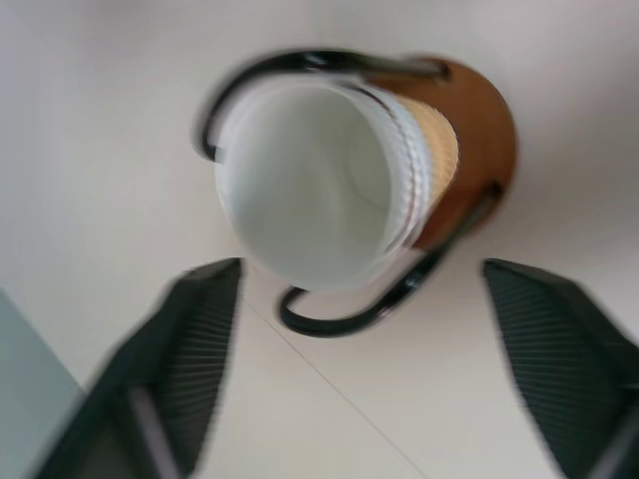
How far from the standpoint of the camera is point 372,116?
0.114 meters

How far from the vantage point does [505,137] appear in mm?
198

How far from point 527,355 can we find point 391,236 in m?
0.052

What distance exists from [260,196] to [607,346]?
116 millimetres

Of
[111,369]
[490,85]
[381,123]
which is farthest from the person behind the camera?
[490,85]

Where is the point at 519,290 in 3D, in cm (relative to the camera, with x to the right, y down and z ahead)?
(4.4, 1.1, 8.7)

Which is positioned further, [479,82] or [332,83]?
[479,82]

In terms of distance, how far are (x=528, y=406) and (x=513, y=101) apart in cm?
16.5

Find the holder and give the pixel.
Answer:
(469, 131)

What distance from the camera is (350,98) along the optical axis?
11.9 centimetres

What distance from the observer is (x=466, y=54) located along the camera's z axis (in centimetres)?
20.1

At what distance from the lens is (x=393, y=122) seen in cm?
11.6

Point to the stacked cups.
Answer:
[319,190]

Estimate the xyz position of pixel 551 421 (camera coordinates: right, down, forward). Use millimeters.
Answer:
(45, 35, 75)

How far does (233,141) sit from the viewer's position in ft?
0.457

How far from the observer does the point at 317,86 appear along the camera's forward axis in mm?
125

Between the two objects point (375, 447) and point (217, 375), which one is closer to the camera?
point (217, 375)

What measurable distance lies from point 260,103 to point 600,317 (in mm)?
110

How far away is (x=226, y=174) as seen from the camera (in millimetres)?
145
